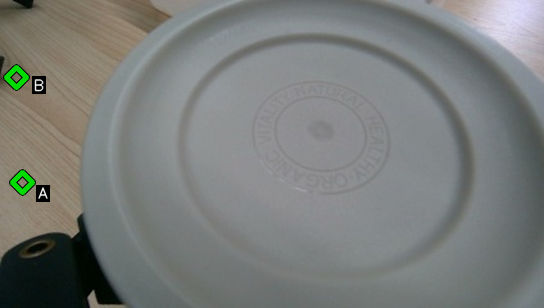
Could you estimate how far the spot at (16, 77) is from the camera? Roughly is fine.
Maybe 21 centimetres.
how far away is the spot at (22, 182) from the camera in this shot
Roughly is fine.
Estimated at 16 centimetres.
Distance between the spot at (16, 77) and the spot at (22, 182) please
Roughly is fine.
Straight line: 10 centimetres.
